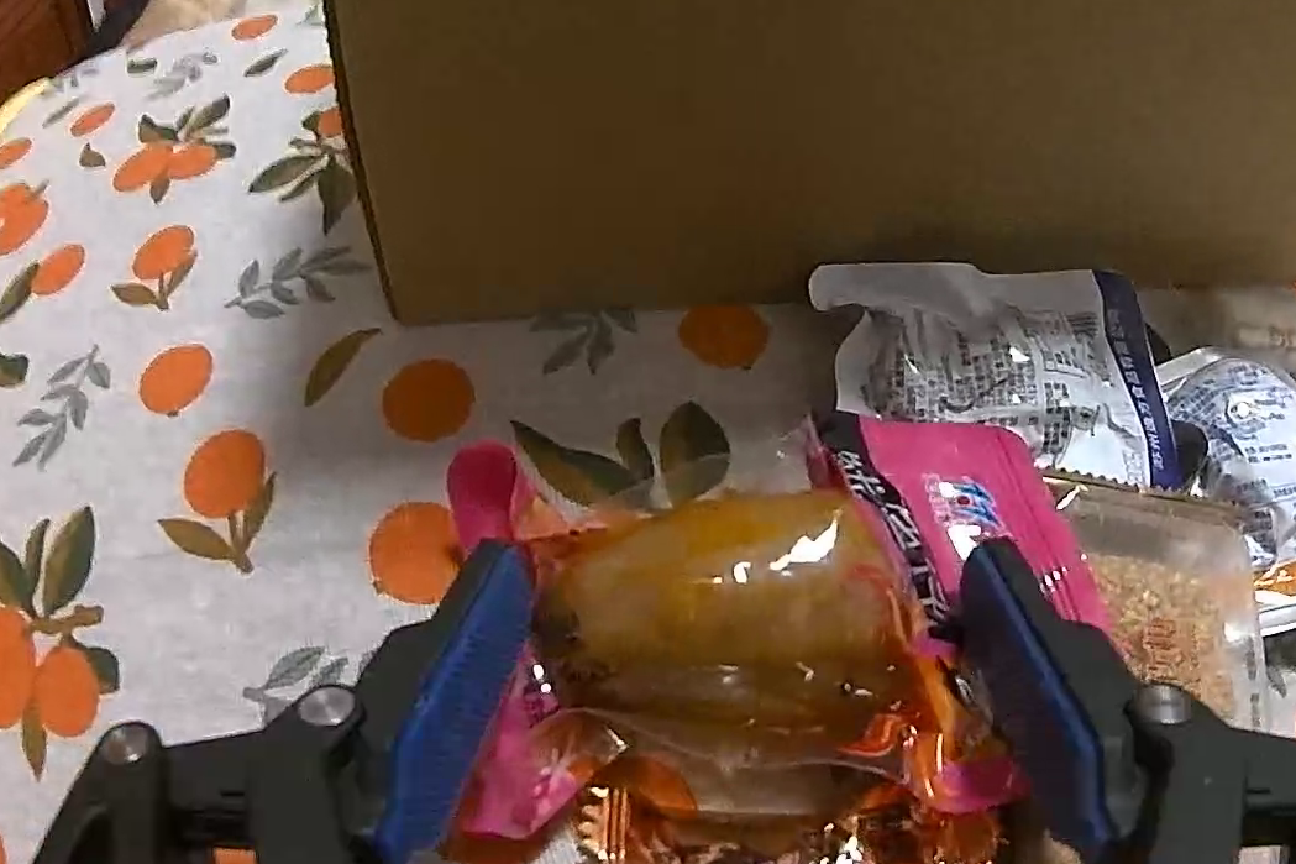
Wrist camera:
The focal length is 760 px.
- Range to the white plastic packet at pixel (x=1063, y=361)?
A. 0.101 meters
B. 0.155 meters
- B.
